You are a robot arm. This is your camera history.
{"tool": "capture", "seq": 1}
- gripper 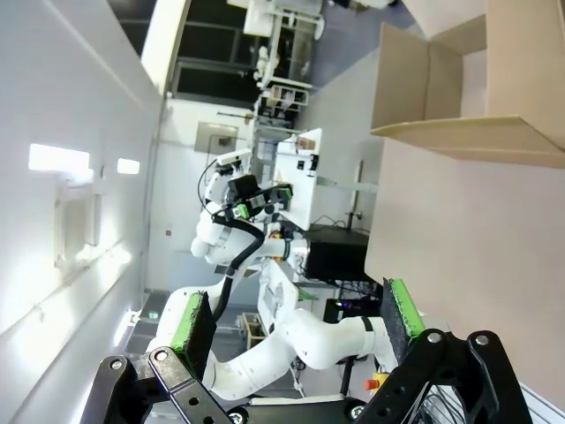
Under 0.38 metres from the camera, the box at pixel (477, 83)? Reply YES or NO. NO
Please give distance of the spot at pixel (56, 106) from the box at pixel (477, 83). Around 2.53 metres
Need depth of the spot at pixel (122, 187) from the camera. Around 3.69 metres
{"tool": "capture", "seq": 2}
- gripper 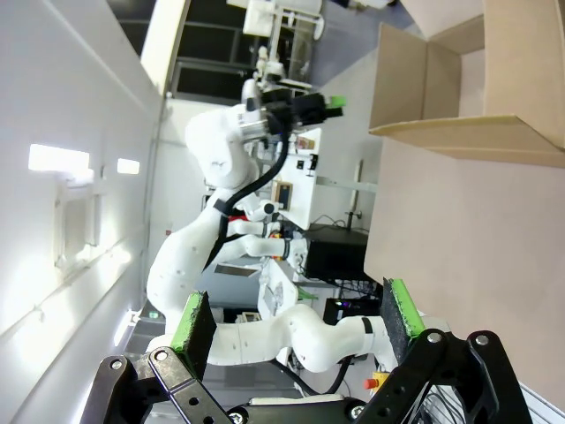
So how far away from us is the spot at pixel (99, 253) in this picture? Around 3.08 metres
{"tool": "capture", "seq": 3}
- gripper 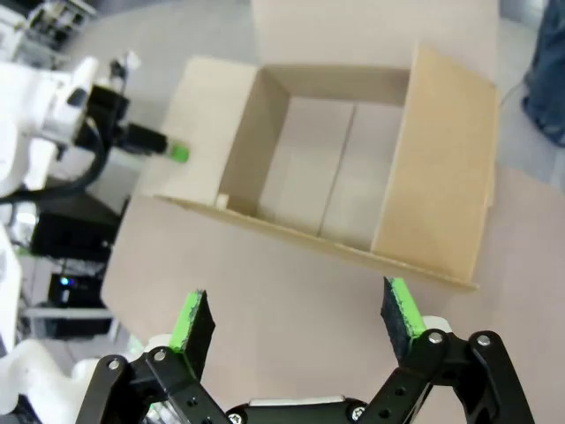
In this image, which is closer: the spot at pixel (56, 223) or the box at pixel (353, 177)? The box at pixel (353, 177)
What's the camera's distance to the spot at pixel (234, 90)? Around 0.45 metres
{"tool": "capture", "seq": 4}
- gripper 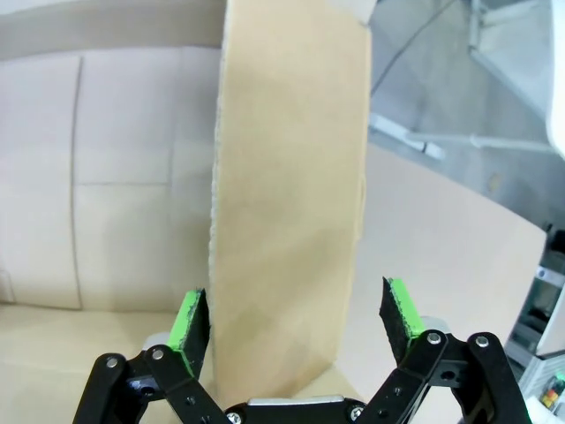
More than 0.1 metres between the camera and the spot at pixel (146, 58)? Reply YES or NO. YES
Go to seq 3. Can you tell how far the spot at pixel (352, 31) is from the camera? Around 0.35 metres
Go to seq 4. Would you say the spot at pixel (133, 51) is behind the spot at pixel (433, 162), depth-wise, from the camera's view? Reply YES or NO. NO
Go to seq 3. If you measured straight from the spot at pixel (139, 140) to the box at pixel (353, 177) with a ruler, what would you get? Around 0.32 metres
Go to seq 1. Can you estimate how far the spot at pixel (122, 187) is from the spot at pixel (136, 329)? Around 2.11 metres
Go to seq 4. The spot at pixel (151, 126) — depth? Around 0.25 metres
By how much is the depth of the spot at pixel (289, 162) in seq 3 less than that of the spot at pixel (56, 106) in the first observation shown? 1.32 metres
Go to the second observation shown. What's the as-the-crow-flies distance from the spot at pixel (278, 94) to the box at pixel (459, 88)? Around 0.41 metres
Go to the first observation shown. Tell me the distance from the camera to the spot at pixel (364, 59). Around 2.90 metres
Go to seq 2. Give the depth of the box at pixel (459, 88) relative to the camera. Around 0.60 metres
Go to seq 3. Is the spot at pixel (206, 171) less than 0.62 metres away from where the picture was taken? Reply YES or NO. YES
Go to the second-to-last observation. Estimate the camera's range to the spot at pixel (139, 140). Around 0.40 metres
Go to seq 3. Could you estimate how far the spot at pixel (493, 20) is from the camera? Around 0.25 metres
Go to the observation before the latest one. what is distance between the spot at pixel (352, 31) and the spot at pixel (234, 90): Around 0.20 metres
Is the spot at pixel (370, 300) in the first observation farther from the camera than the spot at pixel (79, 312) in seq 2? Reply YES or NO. NO
